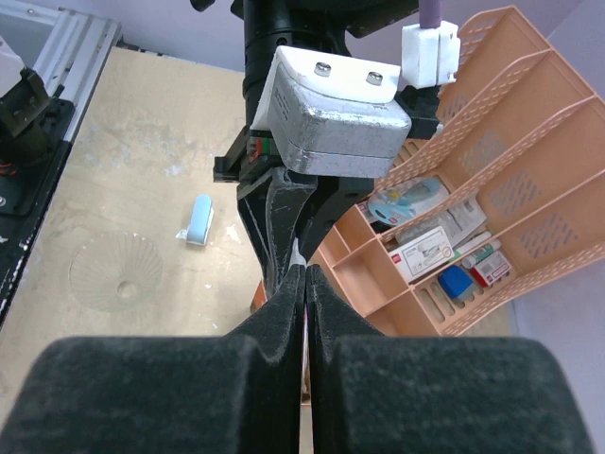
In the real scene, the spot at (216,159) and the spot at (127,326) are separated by 12.6 inches, point to point.
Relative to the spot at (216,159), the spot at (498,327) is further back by 13.8 inches.
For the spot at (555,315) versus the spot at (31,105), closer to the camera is the spot at (31,105).
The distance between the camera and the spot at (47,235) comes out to 19.1 inches.
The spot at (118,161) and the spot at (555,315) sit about 27.7 inches from each other.
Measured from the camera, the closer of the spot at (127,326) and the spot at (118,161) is the spot at (127,326).
